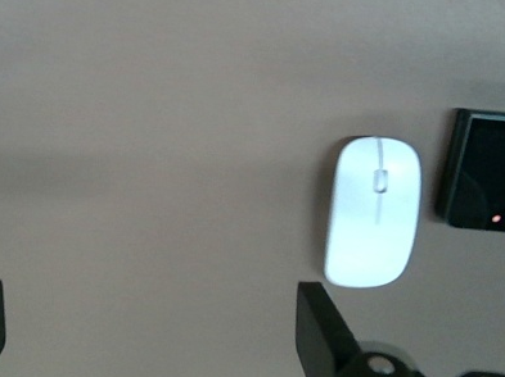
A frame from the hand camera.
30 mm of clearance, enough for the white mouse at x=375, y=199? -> Nope
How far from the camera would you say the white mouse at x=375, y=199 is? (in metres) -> 0.332 m
